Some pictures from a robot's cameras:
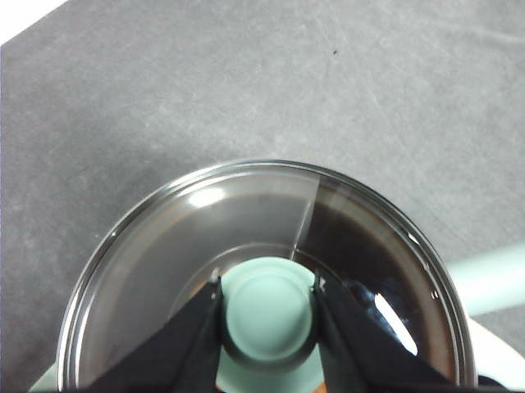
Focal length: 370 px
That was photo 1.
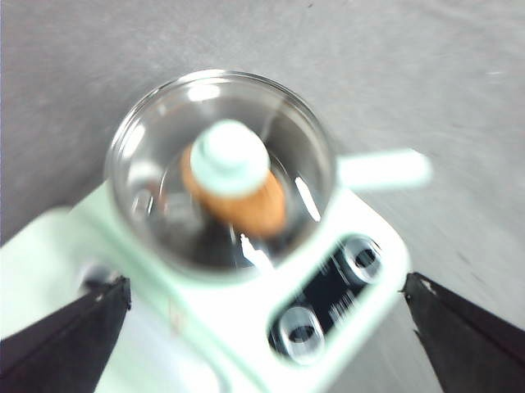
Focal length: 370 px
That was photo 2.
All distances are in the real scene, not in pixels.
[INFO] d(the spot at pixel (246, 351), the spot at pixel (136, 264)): 4 in.
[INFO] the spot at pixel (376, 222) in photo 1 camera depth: 7 in.
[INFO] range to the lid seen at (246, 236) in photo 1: 7 in.
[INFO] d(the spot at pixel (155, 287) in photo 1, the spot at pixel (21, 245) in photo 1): 8 in.
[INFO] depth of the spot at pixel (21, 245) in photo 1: 12 in.
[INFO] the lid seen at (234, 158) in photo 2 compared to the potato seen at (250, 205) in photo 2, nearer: The lid.
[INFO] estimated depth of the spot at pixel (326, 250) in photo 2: 13 in.
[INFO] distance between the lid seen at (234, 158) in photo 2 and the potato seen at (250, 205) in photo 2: 2 in.
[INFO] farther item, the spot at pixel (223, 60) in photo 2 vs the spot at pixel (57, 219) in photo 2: The spot at pixel (223, 60) in photo 2.
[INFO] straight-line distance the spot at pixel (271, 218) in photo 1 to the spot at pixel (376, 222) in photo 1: 2 in.
